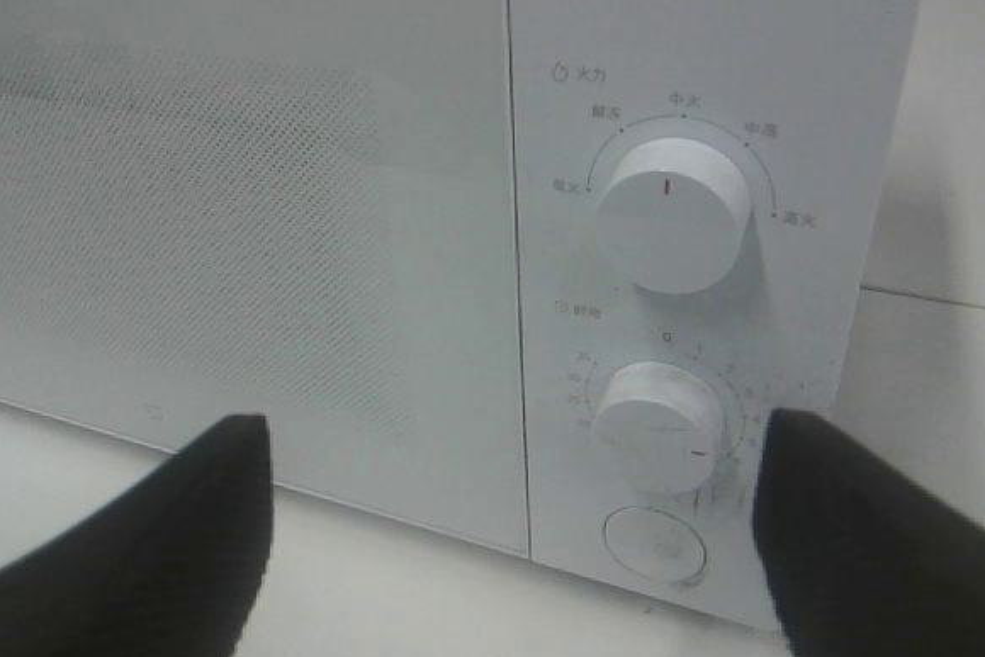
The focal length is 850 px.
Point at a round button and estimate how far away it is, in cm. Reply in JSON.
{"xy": [654, 544], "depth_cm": 29.9}
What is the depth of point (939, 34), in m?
0.88
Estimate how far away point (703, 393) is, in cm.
24.9
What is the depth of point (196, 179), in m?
0.29
